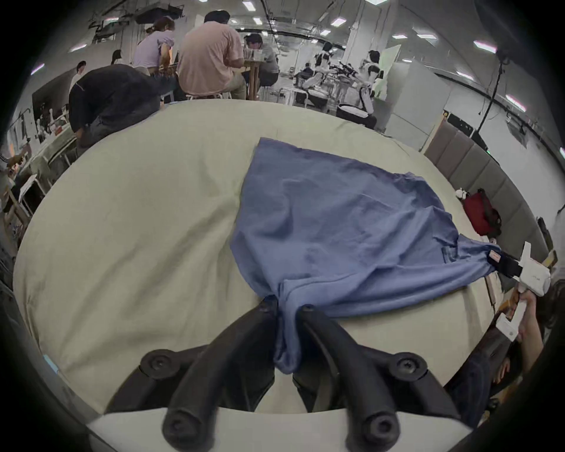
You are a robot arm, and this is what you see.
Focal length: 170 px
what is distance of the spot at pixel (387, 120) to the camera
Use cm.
228.4
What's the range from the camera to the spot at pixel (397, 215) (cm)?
28.3
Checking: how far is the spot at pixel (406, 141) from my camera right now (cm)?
241.1
